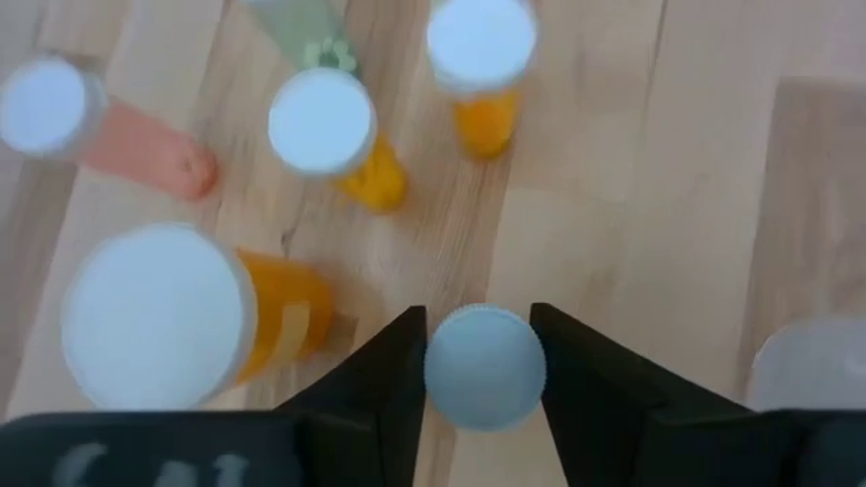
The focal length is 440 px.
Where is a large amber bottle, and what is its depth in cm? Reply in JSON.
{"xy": [177, 318], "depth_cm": 9.9}
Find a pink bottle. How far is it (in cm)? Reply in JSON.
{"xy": [81, 122], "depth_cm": 11.5}
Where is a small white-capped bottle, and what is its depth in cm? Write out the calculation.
Pixel: (483, 368)
Endpoints: (485, 305), (485, 430)
Size in the image = 430 - 305 = 125 px
Physical size: about 2.6 cm
Distance from the camera = focal length * physical size / size in the image = 440 * 2.6 / 125 = 9.2 cm
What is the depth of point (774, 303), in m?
0.147
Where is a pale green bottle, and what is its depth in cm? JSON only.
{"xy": [310, 27], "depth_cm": 16.5}
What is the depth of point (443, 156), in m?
0.166
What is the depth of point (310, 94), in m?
0.107
